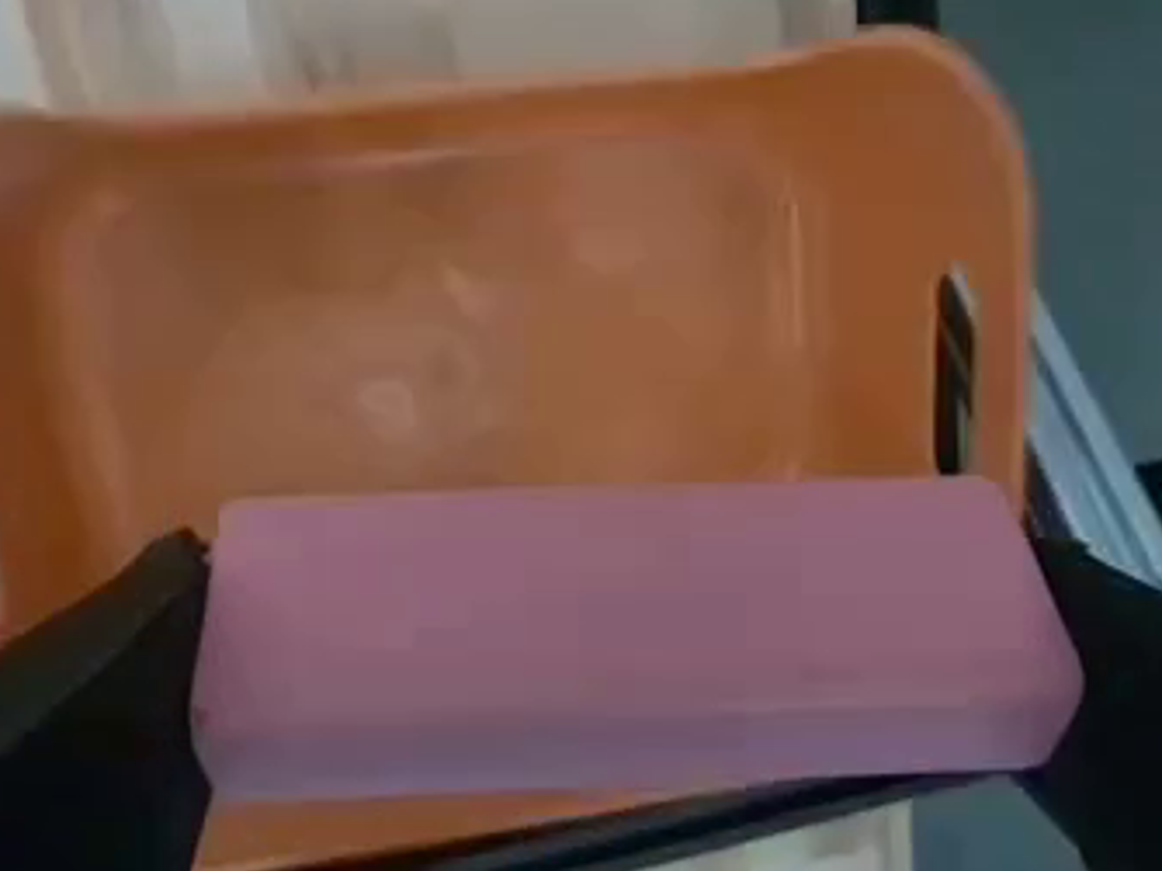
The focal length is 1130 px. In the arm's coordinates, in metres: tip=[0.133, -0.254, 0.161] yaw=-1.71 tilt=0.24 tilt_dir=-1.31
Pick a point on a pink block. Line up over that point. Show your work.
Pink block: pixel (612, 629)
Going straight down, the gripper lands at: (637, 591)
Offset right in the picture ~ -0.006 m
Offset up in the picture ~ 0.002 m
Picture right, in the arm's axes = (cos(yaw), sin(yaw)) = (cos(-1.71), sin(-1.71)) = (-0.139, -0.990)
Picture up, in the arm's axes = (-sin(yaw), cos(yaw)) = (0.990, -0.139)
Move = offset right * picture right + offset up * picture up = -0.006 * (-0.139, -0.990) + 0.002 * (0.990, -0.139) = (0.003, 0.006) m
New position = tip + move = (0.133, -0.254) + (0.003, 0.006) = (0.136, -0.248) m
Distance to move = sqrt(0.003**2 + 0.006**2) = 0.007 m
Lined up already (within 0.02 m)? 0.007 < 0.02, so yes
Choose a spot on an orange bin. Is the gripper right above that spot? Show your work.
Orange bin: pixel (456, 317)
Going straight down, the gripper lands at: (637, 591)
Offset right in the picture ~ 0.008 m (measured in the arm's xy plane; from this camera angle, the point appears left of the landing spot)
Offset up in the picture ~ -0.004 m
Picture right, in the arm's axes = (cos(yaw), sin(yaw)) = (cos(-1.71), sin(-1.71)) = (-0.139, -0.990)
Picture up, in the arm's axes = (-sin(yaw), cos(yaw)) = (0.990, -0.139)
Move = offset right * picture right + offset up * picture up = 0.008 * (-0.139, -0.990) + (-0.004) * (0.990, -0.139) = (-0.005, -0.007) m
New position = tip + move = (0.133, -0.254) + (-0.005, -0.007) = (0.128, -0.261) m
Distance to move = sqrt((-0.005)**2 + (-0.007)**2) = 0.009 m
Lined up (within 0.02 m)? 0.009 < 0.02, so yes
